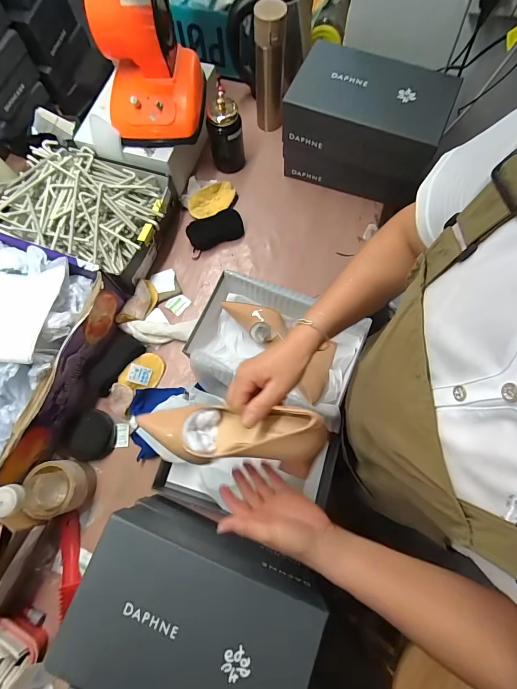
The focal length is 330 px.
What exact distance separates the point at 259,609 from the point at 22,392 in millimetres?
475

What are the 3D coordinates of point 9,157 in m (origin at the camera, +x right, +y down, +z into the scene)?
(-0.614, -0.460, 0.817)

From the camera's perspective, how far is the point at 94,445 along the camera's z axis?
0.63 m

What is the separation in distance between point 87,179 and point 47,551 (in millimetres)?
707

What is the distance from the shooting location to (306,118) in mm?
636

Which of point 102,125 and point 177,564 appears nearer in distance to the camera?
point 177,564

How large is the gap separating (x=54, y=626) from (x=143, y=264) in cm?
67.3

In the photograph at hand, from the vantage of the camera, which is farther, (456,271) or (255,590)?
(255,590)

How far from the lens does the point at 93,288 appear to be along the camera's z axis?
0.59 meters

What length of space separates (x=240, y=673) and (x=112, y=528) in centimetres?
22.5

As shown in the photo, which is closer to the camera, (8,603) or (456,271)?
(456,271)

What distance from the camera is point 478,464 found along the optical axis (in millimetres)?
234

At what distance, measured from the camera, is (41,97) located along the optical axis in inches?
31.89

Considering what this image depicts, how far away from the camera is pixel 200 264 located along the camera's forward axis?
2.452 ft

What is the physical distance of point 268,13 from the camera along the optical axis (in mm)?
631

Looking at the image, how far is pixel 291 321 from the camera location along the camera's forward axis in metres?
0.65

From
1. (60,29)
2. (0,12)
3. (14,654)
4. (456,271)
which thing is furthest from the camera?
(60,29)

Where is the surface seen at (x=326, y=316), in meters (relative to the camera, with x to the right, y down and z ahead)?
(0.082, -0.033, 0.398)

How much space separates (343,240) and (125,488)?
0.68 meters

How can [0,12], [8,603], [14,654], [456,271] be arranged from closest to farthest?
1. [456,271]
2. [14,654]
3. [8,603]
4. [0,12]

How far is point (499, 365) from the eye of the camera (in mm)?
223

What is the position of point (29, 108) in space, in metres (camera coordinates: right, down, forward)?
(-0.537, -0.552, 0.776)

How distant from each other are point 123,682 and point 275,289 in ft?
1.92
